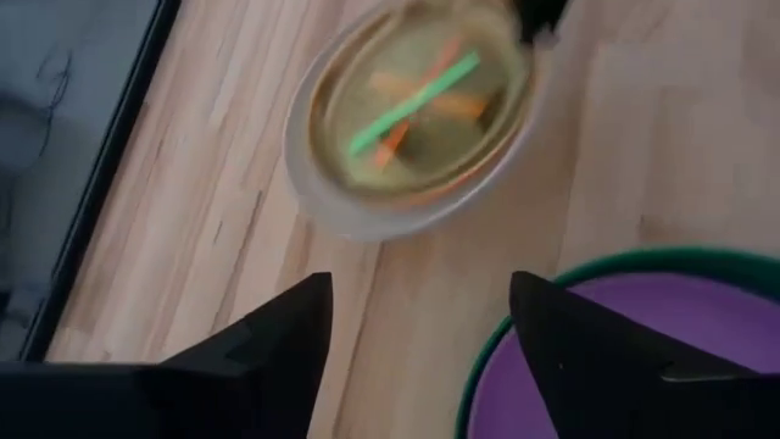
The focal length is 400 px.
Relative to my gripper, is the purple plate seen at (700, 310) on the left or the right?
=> right
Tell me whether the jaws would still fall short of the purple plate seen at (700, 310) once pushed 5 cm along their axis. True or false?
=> true
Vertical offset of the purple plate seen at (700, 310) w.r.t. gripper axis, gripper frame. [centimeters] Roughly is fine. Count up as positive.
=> -6
